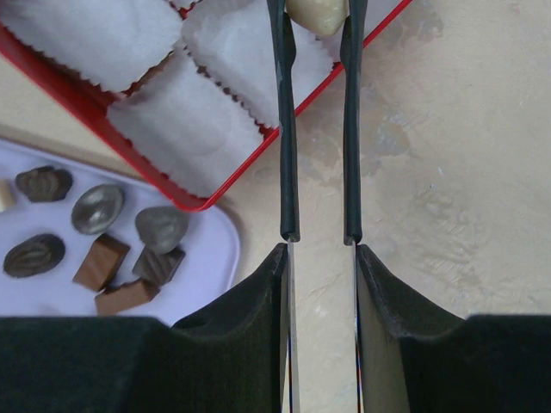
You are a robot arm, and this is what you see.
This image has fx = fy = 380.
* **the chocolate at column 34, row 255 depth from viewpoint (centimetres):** 24
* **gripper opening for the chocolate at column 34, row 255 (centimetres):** 2
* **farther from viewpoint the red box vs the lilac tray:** lilac tray
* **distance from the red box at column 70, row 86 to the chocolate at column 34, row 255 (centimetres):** 11
